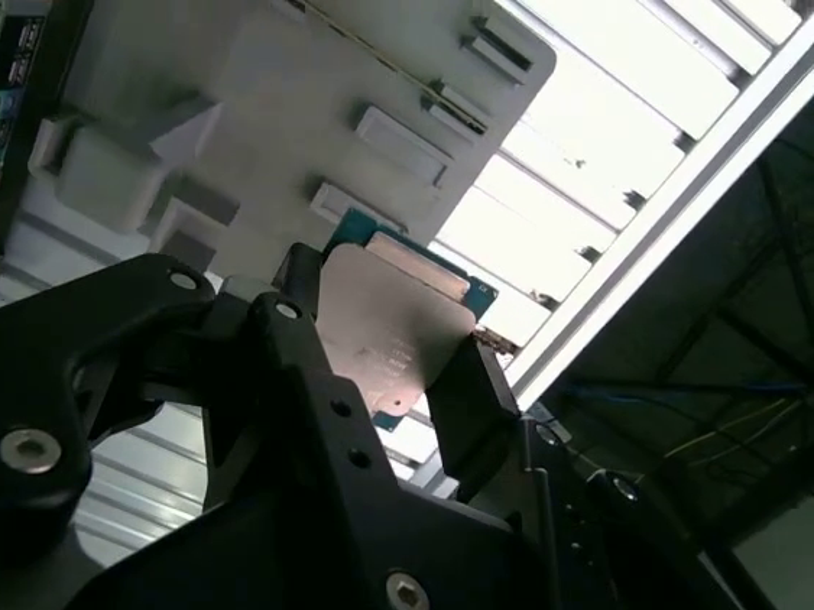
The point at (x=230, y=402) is 24 centimetres above the table.
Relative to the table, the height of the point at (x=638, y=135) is 0 centimetres.
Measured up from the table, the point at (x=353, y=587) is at 29 centimetres.
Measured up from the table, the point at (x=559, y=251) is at 0 centimetres.
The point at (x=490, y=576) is 28 centimetres above the table.
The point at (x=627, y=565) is 27 centimetres above the table.
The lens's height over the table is 33 centimetres.
